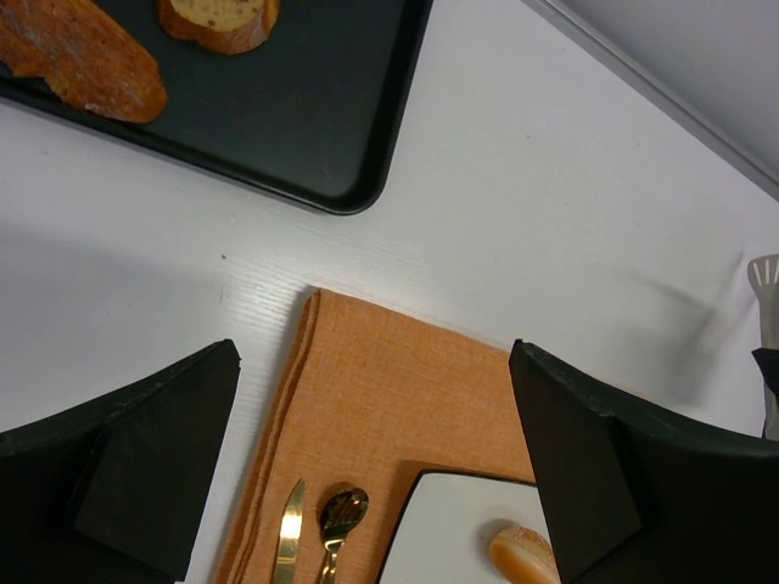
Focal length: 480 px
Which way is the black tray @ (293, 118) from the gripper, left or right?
Left
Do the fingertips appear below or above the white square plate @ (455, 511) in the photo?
Above
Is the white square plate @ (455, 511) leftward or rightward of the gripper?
Right
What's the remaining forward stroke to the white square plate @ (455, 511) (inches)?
Roughly 1.7 inches
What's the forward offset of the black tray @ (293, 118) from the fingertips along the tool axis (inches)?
Roughly 10.0 inches
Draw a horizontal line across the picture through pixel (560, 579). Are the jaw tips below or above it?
Above
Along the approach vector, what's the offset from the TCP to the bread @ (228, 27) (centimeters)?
Roughly 25.9 centimeters
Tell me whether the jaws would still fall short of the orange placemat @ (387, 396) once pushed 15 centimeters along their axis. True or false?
False
